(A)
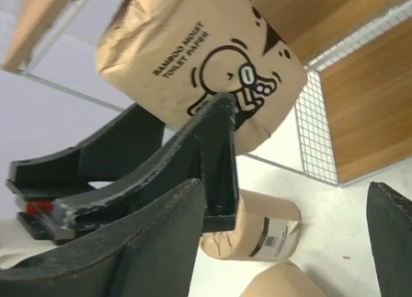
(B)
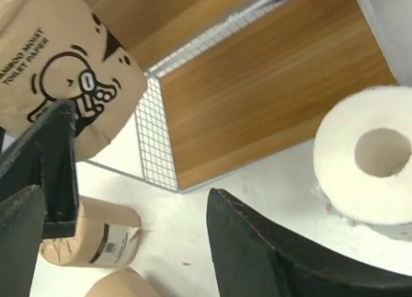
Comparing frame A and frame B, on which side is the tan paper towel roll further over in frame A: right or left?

right

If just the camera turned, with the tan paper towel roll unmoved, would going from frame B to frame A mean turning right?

no

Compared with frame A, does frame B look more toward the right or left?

right

